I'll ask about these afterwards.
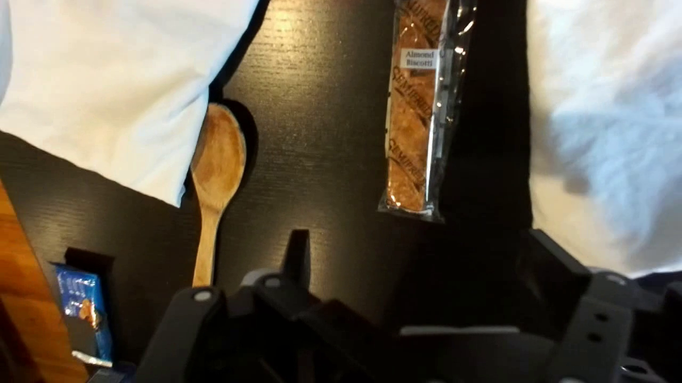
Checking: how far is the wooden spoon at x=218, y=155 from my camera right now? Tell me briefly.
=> About 11.2 inches.
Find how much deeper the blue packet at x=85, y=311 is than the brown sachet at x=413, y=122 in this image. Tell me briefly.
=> Approximately 6.5 inches.
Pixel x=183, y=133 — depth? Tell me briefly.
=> Maybe 10.8 inches.
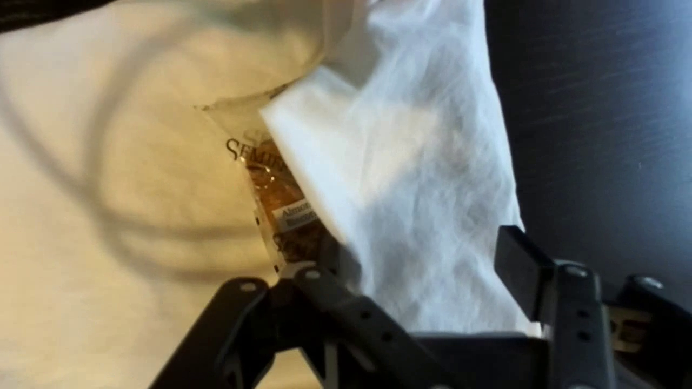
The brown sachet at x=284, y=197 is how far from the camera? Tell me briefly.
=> I'd say 5.8 inches.
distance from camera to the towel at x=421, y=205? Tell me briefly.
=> I'd say 6.7 inches.
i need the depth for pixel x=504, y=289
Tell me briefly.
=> About 7.4 inches.
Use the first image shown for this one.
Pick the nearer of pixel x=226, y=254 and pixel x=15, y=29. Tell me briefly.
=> Should be pixel x=15, y=29.
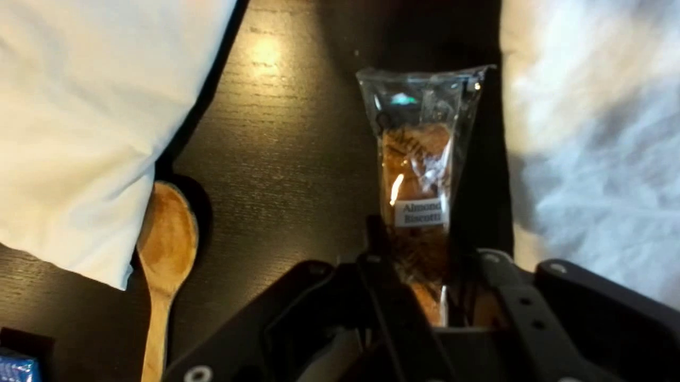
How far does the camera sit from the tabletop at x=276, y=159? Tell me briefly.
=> 8.8 inches.
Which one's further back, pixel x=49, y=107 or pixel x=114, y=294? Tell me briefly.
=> Pixel x=114, y=294 is the farther one.
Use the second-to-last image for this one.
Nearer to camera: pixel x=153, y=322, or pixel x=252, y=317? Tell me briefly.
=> Closer: pixel x=252, y=317
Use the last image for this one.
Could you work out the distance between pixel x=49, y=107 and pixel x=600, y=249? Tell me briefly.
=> 11.5 inches
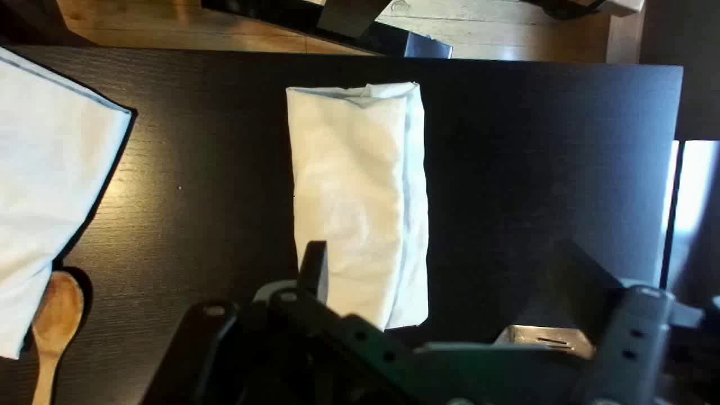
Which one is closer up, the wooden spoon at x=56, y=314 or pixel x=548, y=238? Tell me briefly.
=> The closer one is the wooden spoon at x=56, y=314.
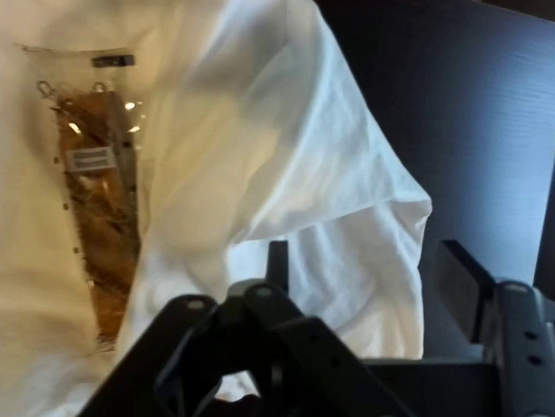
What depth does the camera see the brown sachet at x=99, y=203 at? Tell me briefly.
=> About 8.4 inches from the camera.
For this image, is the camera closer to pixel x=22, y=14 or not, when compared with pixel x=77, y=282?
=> yes
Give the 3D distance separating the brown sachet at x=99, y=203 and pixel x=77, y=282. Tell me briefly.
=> It comes to 1.9 inches.
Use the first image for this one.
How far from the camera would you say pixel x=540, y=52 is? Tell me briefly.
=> Close to 8.1 inches.
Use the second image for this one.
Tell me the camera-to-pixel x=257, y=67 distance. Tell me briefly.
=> Around 6.4 inches.
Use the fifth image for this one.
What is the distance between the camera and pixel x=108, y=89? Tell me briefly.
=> About 8.4 inches from the camera.
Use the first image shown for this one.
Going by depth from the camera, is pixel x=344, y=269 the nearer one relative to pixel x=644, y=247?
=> no
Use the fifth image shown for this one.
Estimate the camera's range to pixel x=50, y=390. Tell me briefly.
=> Roughly 8.8 inches from the viewpoint.
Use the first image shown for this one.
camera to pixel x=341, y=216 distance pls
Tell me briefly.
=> Looks like 11.6 inches.
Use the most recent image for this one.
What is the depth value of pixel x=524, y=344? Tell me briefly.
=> Estimated at 3.6 inches.
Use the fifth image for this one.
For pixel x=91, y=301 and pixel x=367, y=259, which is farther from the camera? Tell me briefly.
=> I think pixel x=367, y=259.
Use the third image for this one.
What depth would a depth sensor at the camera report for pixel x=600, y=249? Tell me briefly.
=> Approximately 7.5 inches.
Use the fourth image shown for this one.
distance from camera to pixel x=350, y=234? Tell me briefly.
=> About 17.6 inches.
